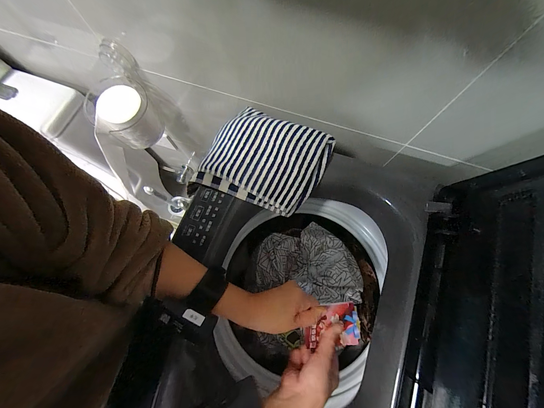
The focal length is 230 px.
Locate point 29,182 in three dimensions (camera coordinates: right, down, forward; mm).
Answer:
(-193, -17, 184)

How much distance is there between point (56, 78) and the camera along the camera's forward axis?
61.3 cm

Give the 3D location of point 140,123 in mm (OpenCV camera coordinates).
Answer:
(-283, -173, 496)

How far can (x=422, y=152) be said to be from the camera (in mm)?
426

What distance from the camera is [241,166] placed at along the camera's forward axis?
1.248 ft

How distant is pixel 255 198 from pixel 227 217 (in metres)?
0.056

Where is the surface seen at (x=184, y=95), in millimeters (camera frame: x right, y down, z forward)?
(-194, -239, 512)

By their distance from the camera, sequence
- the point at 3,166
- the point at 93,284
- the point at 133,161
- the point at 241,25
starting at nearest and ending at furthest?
the point at 3,166
the point at 93,284
the point at 241,25
the point at 133,161

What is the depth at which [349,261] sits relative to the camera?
1.764ft

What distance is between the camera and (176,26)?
0.388 m

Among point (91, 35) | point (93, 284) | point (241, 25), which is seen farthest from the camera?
point (91, 35)

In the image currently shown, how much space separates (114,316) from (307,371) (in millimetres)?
243

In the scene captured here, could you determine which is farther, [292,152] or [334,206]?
[334,206]

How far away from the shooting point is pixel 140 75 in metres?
0.492

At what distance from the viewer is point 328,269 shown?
1.676 feet

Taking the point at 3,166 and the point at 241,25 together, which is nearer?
the point at 3,166

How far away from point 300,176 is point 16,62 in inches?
31.02

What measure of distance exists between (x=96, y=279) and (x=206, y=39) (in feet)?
1.311

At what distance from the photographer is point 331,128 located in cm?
43.7

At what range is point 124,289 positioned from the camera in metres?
0.257

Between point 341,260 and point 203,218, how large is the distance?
32.1 cm

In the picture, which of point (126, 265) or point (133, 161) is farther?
point (133, 161)

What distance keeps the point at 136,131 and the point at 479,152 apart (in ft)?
2.136
